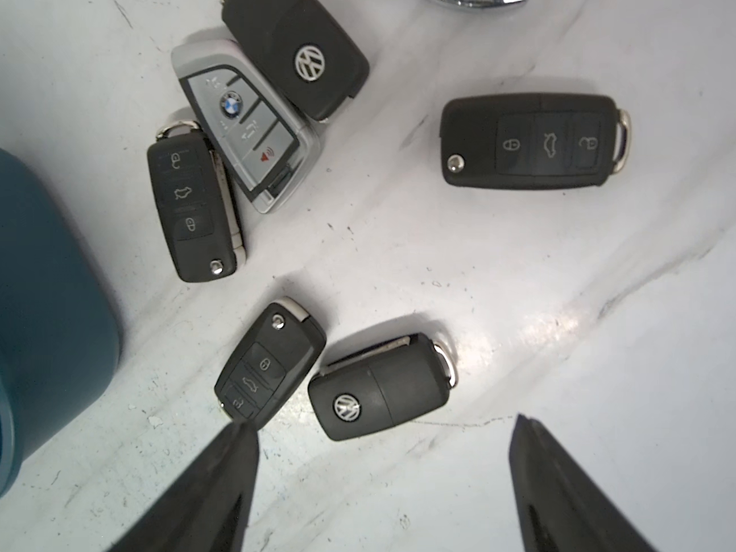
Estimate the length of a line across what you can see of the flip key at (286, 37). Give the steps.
Real size ≈ 3.4 cm
Endpoints: (256, 65), (322, 6)
Size in the image = √((322 - 256)² + (65 - 6)²) = 89 px
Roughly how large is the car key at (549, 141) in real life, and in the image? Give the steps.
Real size ≈ 7.3 cm
Endpoints: (441, 141), (629, 141)
Size in the image = 629 - 441 = 188 px
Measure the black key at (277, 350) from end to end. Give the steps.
Real size ≈ 6.3 cm
Endpoints: (230, 416), (306, 312)
Size in the image = √((306 - 230)² + (416 - 312)²) = 129 px
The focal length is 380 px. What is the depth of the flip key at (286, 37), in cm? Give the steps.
Depth = focal length · real size / size in the image = 380 · 3.4 / 89 = 14.5 cm
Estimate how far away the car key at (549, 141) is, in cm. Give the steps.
Depth = focal length · real size / size in the image = 380 · 7.3 / 188 = 14.8 cm
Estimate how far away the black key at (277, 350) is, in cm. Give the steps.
Depth = focal length · real size / size in the image = 380 · 6.3 / 129 = 18.6 cm
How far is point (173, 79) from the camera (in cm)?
18.1
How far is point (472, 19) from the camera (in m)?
0.154
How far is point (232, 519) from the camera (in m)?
0.081
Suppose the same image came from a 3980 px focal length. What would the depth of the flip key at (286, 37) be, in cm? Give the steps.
Depth = focal length · real size / size in the image = 3980 · 3.4 / 89 = 152.0 cm
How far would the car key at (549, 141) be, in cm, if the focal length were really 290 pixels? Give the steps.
Depth = focal length · real size / size in the image = 290 · 7.3 / 188 = 11.3 cm
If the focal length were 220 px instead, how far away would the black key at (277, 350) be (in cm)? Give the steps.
Depth = focal length · real size / size in the image = 220 · 6.3 / 129 = 10.7 cm
